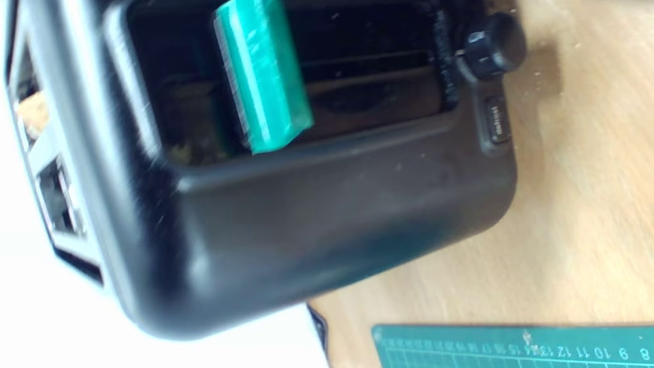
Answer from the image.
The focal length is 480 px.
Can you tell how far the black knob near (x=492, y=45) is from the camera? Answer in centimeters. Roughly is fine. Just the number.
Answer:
28
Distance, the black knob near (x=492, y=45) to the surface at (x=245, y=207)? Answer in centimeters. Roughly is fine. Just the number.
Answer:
17
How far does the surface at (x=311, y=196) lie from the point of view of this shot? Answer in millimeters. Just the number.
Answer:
237
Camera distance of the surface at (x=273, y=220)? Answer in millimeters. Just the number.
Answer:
226
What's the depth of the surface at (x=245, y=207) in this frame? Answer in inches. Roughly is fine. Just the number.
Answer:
9
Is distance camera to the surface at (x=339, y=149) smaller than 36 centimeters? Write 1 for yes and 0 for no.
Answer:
1
